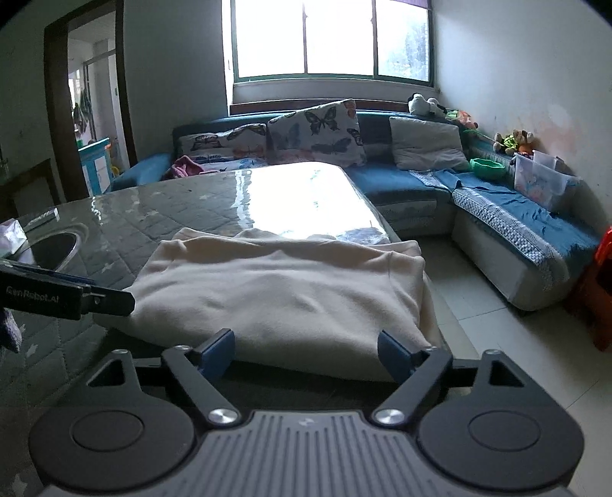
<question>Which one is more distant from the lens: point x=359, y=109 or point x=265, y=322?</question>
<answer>It's point x=359, y=109.</answer>
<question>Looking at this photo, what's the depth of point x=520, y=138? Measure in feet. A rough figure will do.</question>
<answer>Close to 5 ft.</answer>
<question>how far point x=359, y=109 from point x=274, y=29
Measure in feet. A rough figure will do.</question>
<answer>It's about 4 ft.</answer>
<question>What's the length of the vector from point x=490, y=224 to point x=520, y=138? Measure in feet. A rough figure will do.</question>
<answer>Best guess: 3 ft.</answer>
